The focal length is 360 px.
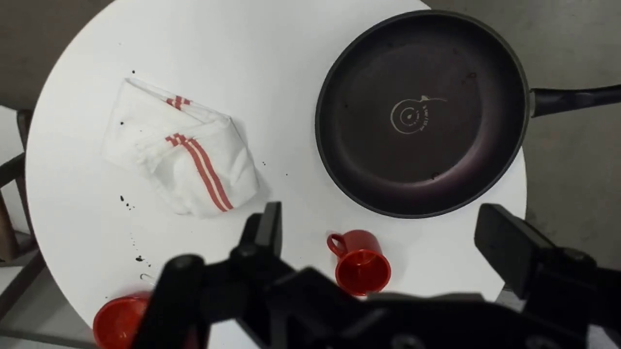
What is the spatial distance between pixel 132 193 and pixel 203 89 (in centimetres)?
23.7

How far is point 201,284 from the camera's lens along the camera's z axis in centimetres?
9.9

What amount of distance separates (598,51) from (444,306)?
1.56 meters

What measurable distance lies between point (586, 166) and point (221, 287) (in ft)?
5.47

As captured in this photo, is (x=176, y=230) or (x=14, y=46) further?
(x=14, y=46)

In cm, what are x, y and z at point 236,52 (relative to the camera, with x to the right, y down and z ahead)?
(-11.6, -19.3, 55.6)

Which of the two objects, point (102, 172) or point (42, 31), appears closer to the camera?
point (102, 172)

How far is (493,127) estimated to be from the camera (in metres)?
0.57

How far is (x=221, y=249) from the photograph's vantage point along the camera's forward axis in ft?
2.21

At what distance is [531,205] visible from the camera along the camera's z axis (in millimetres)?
1436

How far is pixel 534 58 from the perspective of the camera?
124.5 cm

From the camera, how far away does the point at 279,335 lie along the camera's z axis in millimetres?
98

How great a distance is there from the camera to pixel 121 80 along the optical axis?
1.879 feet

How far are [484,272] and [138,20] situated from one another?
0.74m

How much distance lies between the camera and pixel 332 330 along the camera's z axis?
79mm

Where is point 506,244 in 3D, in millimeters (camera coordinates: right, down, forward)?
(76, 27, 139)
